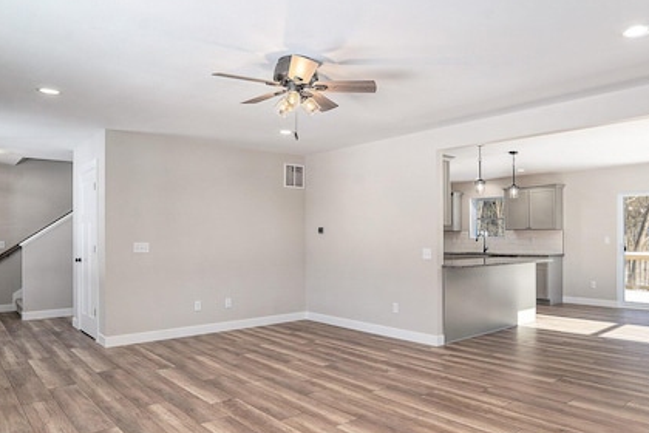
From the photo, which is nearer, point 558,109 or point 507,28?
point 507,28

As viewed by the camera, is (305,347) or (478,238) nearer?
(305,347)

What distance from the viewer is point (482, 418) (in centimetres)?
302

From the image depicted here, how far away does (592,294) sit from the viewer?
25.8 feet

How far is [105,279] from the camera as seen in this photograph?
5.70 metres

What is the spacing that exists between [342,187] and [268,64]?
3348 millimetres

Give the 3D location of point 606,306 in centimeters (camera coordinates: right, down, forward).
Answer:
(506, 162, 750)

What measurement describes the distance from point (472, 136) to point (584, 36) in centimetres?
214

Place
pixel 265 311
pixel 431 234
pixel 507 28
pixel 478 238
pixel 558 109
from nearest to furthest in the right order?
pixel 507 28 < pixel 558 109 < pixel 431 234 < pixel 265 311 < pixel 478 238

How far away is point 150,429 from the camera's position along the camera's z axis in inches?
125

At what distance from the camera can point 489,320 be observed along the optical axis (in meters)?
5.83

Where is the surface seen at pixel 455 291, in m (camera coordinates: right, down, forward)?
(1.62, 0.93, 5.41)

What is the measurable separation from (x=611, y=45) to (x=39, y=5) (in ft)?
11.0

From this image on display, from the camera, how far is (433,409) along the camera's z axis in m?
3.25

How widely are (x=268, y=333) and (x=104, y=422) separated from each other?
2933 millimetres

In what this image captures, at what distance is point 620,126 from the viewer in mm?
4776

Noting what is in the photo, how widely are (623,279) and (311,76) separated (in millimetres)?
7166

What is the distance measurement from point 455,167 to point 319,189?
2.84 metres

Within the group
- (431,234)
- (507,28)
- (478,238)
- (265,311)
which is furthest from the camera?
(478,238)

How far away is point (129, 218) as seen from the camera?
5847mm

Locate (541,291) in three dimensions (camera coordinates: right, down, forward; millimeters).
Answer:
(4289, 1478, 8425)

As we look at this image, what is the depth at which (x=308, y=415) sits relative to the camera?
10.7 ft
